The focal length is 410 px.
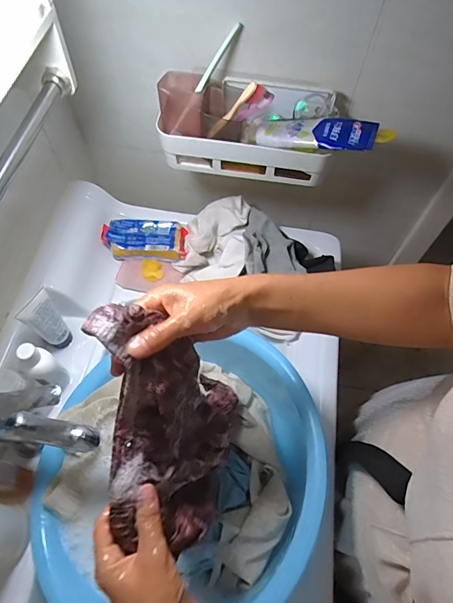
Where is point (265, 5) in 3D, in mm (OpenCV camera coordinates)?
(49, -377, 511)

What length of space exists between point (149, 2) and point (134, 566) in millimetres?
637

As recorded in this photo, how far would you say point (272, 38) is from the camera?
0.546 metres

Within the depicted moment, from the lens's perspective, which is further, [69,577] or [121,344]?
[69,577]

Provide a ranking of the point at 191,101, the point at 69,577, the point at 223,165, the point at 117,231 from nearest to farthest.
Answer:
the point at 69,577 → the point at 191,101 → the point at 223,165 → the point at 117,231

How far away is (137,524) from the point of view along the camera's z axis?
34.9 cm

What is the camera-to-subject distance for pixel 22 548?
53.8 centimetres

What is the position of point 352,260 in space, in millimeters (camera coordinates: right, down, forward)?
(280, -91, 901)

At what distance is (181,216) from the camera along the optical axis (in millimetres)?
742

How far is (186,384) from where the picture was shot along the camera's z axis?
399mm

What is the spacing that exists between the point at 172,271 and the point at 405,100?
46.3 centimetres

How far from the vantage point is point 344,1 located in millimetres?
486

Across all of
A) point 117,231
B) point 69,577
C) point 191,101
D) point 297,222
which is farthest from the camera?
point 297,222

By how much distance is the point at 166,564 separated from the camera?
1.106ft

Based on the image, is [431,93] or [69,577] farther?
[431,93]

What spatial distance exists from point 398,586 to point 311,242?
501 mm

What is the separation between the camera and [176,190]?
2.679 feet

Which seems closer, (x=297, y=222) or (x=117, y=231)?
(x=117, y=231)

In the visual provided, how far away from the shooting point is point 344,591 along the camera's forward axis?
0.543 m

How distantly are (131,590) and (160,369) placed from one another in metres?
0.171

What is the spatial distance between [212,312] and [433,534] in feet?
0.749

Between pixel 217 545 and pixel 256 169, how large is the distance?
50.7cm

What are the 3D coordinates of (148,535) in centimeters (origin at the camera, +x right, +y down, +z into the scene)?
(-6.5, 19.4, 34.6)
